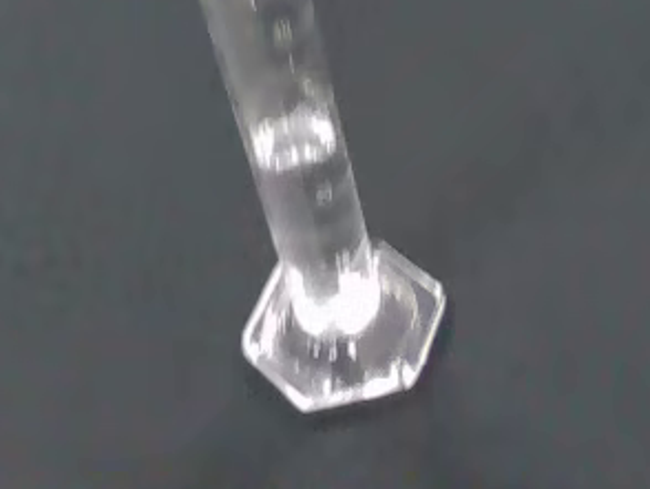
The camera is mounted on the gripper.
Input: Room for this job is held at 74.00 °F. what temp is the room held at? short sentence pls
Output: The room is held at 74.00 °F.
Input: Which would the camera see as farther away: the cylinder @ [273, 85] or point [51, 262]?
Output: point [51, 262]
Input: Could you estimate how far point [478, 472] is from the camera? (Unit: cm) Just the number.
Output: 37.0
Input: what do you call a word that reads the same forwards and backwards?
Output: A palindrome
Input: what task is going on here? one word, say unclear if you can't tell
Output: Unclear
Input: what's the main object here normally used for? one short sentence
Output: It looks like a graduated cylinder, which is used to measure liquid volumes.
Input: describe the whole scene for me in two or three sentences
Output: A clear, tube-shaped vessel with a six-sided base is seen from above at an angle. Bright reflections show on the tube and around its base. The background is a plain dark grey surface with nothing else on it.
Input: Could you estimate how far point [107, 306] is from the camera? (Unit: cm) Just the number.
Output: 43.4
